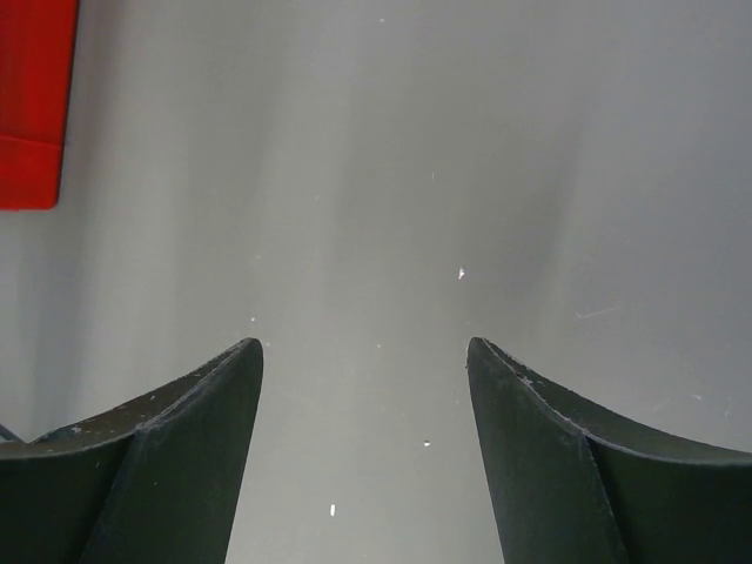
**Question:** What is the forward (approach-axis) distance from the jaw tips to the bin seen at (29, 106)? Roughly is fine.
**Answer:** 27 cm along the approach axis.

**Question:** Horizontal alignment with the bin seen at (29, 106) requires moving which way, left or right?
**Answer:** Confirmed: left.

